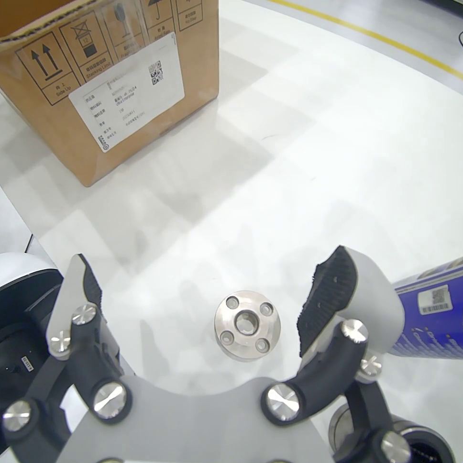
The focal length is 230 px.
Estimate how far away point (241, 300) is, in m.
0.209
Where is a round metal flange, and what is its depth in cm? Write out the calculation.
Location: (246, 321)
Edge pixels: (247, 291), (247, 360)
Size in the image = 360 - 291 = 69 px
True size: about 6.0 cm
Depth = focal length * true size / size in the image = 230 * 6.0 / 69 = 20.0 cm
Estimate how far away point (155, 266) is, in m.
0.246
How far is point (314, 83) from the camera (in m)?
0.328
